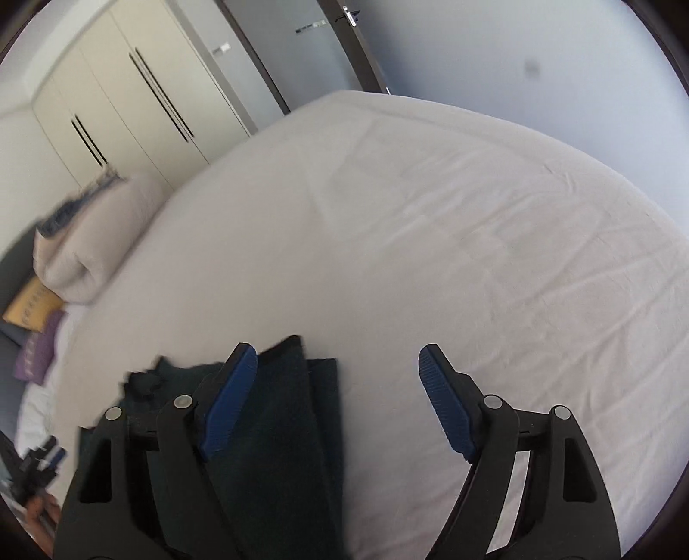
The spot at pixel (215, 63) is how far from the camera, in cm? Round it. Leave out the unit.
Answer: 131
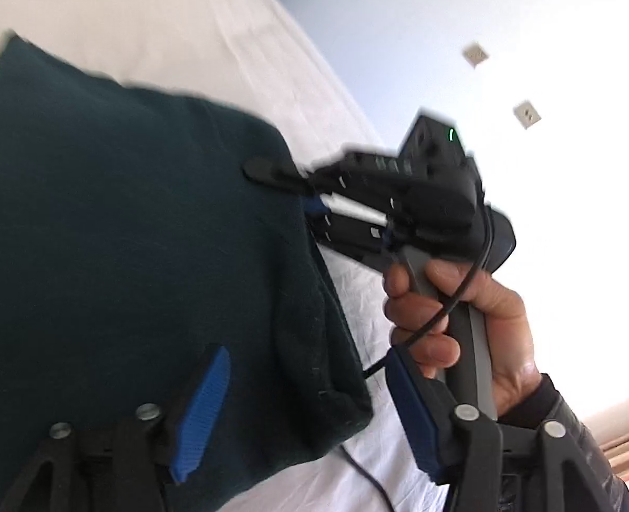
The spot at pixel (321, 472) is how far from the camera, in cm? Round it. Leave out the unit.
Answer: 19
